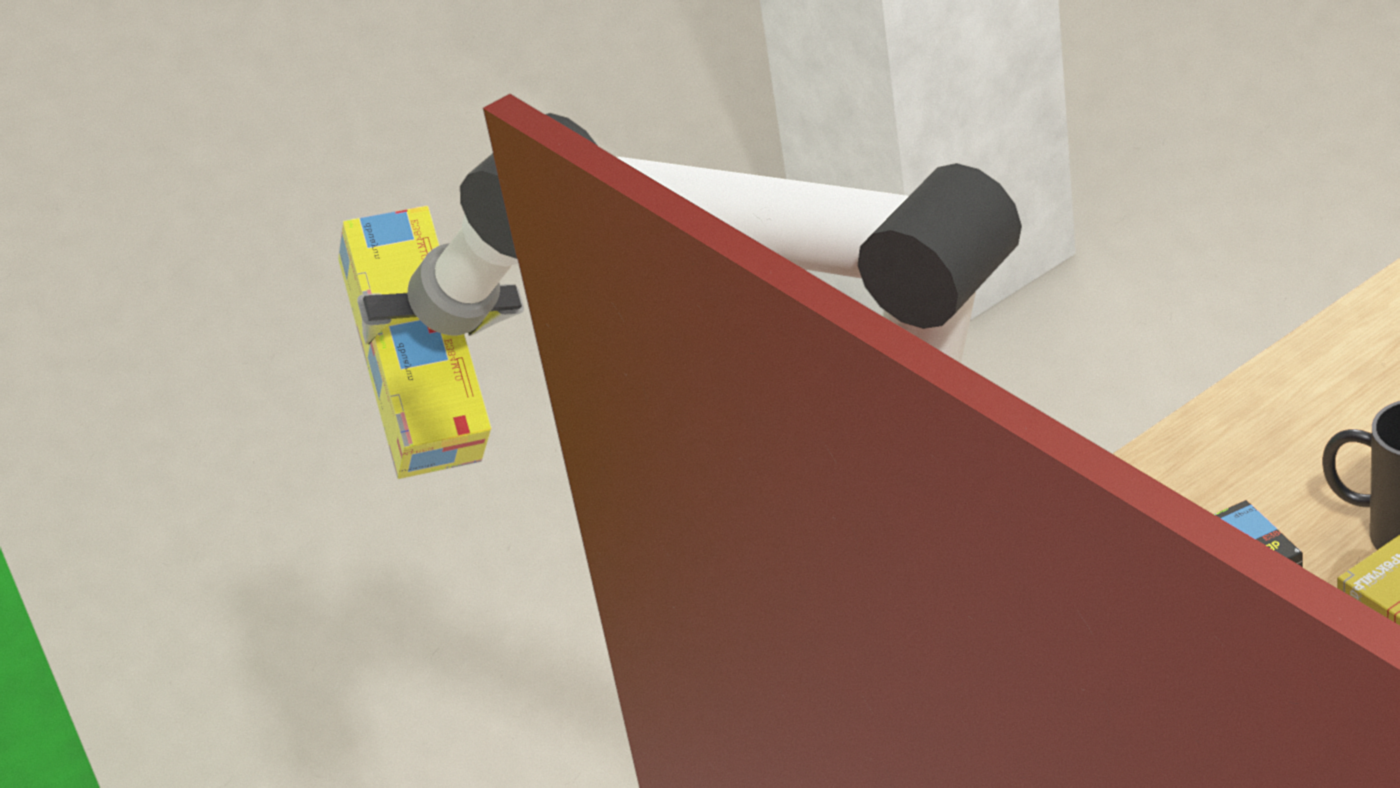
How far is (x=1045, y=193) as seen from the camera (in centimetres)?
358.5

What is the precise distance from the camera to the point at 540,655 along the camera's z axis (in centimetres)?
320.6

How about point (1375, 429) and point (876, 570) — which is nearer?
point (876, 570)

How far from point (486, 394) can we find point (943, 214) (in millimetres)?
2063

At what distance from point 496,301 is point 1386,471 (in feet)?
2.189

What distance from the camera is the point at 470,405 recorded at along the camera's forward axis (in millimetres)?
2019

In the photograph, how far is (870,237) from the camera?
5.341 ft

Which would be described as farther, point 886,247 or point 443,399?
point 443,399

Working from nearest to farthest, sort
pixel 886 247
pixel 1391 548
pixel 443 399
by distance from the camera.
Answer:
1. pixel 886 247
2. pixel 1391 548
3. pixel 443 399

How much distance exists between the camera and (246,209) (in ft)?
13.430

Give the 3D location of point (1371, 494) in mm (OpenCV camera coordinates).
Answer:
(491, 73, 1916)

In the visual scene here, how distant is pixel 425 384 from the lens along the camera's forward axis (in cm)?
201.9

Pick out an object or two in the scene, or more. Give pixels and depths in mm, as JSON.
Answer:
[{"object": "mug", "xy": [1382, 473], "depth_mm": 1883}]

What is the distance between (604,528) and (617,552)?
1.8cm

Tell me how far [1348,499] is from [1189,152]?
1.966 m

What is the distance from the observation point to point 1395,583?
1802 millimetres

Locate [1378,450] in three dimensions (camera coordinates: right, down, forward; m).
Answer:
(0.485, 0.040, 1.876)

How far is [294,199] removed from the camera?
13.439ft
